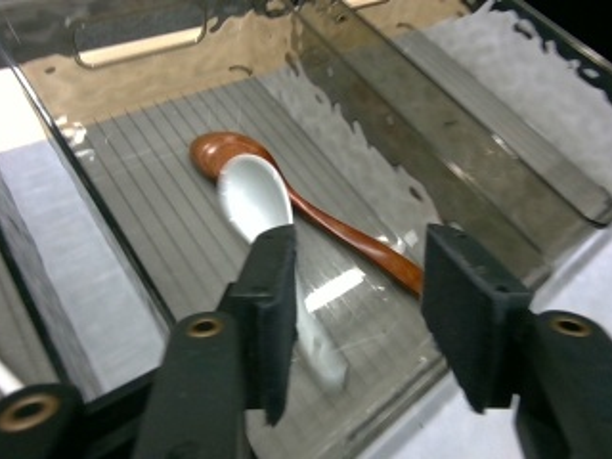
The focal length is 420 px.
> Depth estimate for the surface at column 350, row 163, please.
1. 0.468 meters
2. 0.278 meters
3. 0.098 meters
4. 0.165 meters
2.
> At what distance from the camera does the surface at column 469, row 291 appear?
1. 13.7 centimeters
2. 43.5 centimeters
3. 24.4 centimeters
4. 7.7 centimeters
4.
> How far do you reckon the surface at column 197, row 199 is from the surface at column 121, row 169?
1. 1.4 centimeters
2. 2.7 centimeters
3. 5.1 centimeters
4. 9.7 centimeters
3.
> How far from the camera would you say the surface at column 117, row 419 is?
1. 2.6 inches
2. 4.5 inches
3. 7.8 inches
1.
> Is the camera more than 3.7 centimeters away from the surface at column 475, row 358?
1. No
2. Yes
2.
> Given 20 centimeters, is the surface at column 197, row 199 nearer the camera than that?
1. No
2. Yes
1.
